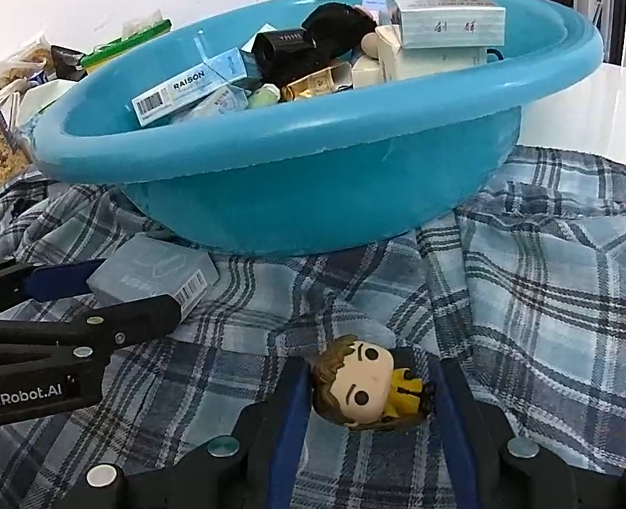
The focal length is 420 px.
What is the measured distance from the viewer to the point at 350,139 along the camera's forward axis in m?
0.10

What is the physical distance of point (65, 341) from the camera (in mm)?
132

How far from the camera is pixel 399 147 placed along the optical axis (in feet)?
0.47

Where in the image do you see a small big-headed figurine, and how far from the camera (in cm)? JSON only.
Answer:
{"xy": [365, 380], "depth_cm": 11.0}

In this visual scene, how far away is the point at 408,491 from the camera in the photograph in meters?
0.12

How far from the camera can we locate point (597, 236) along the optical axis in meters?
0.16

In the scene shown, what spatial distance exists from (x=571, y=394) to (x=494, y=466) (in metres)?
0.09

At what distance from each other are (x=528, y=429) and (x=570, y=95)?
0.32m

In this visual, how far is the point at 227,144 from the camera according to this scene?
0.350 feet

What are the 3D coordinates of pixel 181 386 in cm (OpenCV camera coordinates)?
(-6.1, 5.9, 17.5)

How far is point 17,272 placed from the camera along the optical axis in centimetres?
18.0

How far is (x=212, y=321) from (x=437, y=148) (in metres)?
0.13

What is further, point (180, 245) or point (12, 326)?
point (180, 245)

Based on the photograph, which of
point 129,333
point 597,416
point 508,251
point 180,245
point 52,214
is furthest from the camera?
point 52,214

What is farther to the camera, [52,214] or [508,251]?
[52,214]

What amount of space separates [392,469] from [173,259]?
14.6 centimetres

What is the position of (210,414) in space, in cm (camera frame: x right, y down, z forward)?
(-4.4, 6.6, 16.2)

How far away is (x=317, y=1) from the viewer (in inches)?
13.73
